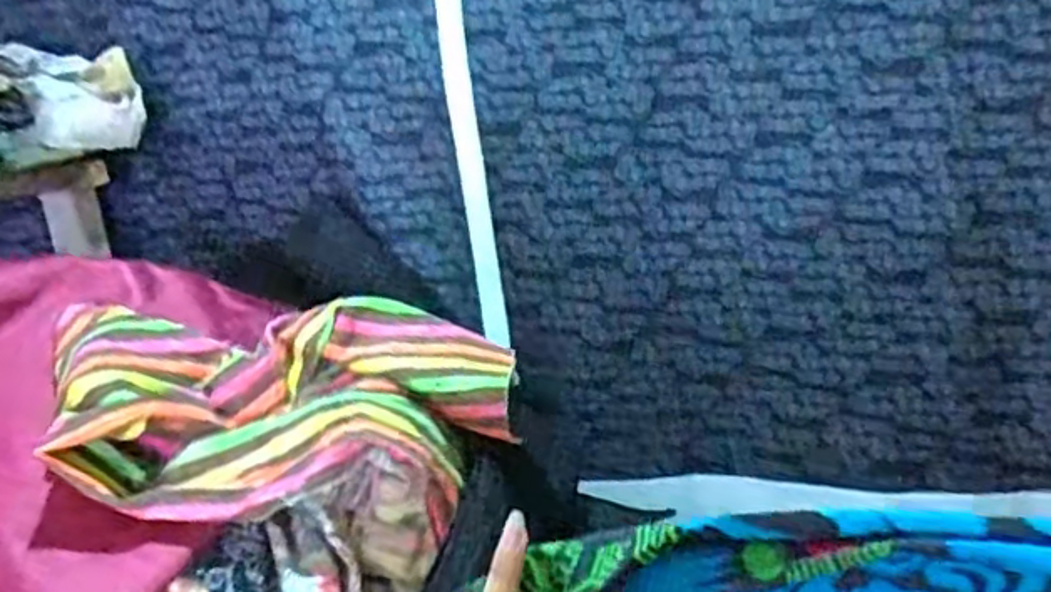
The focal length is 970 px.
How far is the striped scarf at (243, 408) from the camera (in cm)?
78.6
